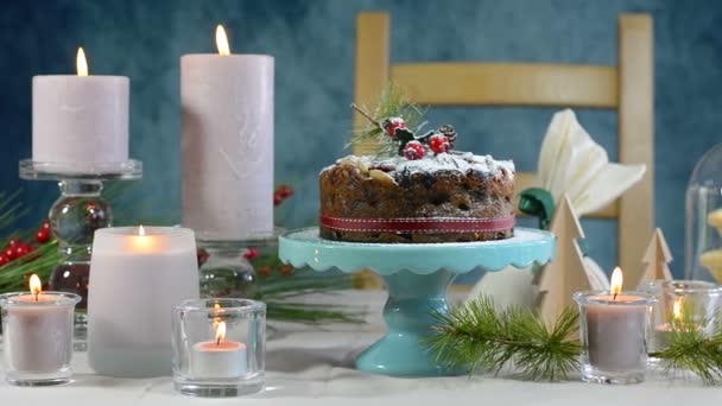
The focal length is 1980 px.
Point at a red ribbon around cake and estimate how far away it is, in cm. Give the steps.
Location: (420, 224)
Endpoints: (321, 224), (515, 222)
Size in the image = √((515 − 321)² + (224 − 222)²) = 194 px
Actual size ≈ 15.0 cm
Distance from the camera = focal length × actual size ÷ size in the image = 1980 × 15.0 ÷ 194 = 153.1 cm
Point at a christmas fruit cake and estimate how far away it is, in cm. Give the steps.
Location: (417, 192)
Endpoints: (322, 192), (512, 190)
Size in the image = √((512 − 322)² + (192 − 190)²) = 190 px
Actual size ≈ 14.7 cm
Distance from the camera = focal length × actual size ÷ size in the image = 1980 × 14.7 ÷ 190 = 153.2 cm
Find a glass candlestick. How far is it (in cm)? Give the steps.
Location: (78, 221)
Endpoints: (76, 349), (81, 164)
Size in the image = √((81 − 76)² + (349 − 164)²) = 185 px
Actual size ≈ 15.5 cm
Distance from the camera = focal length × actual size ÷ size in the image = 1980 × 15.5 ÷ 185 = 165.9 cm
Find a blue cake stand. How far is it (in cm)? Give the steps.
Location: (412, 284)
Endpoints: (282, 260), (552, 255)
Size in the image = √((552 − 282)² + (260 − 255)²) = 270 px
Actual size ≈ 21.0 cm
Distance from the camera = focal length × actual size ÷ size in the image = 1980 × 21.0 ÷ 270 = 154.0 cm
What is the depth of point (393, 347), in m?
1.554
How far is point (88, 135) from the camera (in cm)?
164.3
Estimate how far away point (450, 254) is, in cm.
149.2
